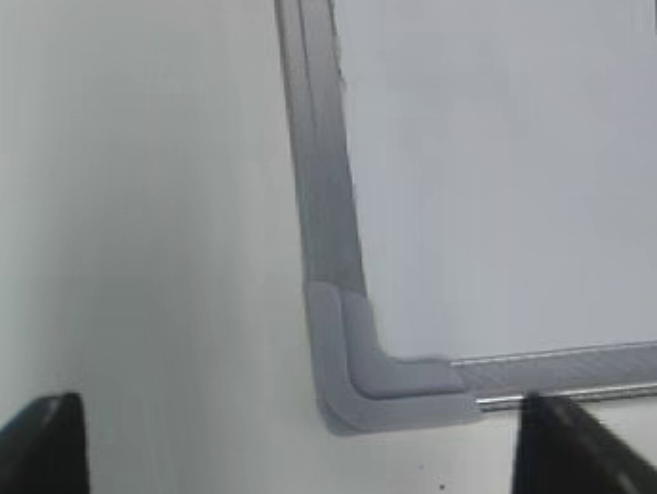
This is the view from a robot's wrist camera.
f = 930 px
| estimated depth of point (437,224) | 305 mm |
| estimated depth of point (206,109) | 316 mm |
| estimated depth of point (414,287) | 300 mm |
| estimated depth of point (77,77) | 319 mm |
| estimated depth of point (160,254) | 304 mm |
| estimated depth of point (244,472) | 288 mm |
